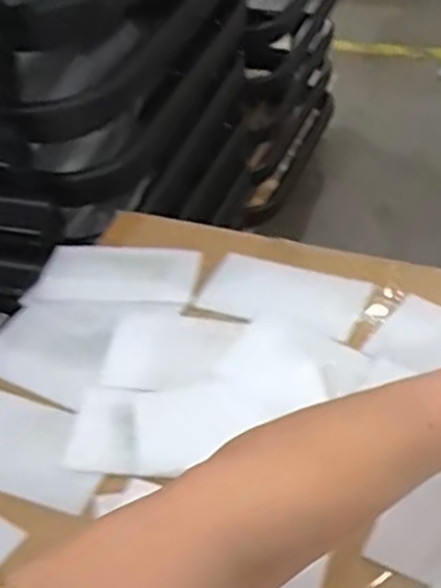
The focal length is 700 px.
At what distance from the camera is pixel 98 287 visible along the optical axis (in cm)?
63.8

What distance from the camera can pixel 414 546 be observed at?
0.427 metres

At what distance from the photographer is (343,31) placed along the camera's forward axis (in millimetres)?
2488

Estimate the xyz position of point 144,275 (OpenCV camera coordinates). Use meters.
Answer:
(-0.068, -0.014, 0.651)

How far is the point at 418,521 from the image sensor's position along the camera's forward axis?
0.436m

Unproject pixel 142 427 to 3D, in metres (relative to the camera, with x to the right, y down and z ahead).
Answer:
(-0.059, 0.103, 0.530)

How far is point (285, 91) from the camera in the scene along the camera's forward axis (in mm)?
1460

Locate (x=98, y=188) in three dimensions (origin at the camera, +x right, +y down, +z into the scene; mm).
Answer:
(-130, -110, 786)

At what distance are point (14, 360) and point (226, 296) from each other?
19.1 cm

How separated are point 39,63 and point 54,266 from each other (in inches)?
14.96

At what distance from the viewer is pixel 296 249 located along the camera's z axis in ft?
2.299

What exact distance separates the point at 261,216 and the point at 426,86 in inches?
34.91

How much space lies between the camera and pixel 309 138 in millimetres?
1699

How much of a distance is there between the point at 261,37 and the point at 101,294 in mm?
808

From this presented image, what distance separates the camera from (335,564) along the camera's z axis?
0.413 m

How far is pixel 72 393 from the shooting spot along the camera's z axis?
602 millimetres
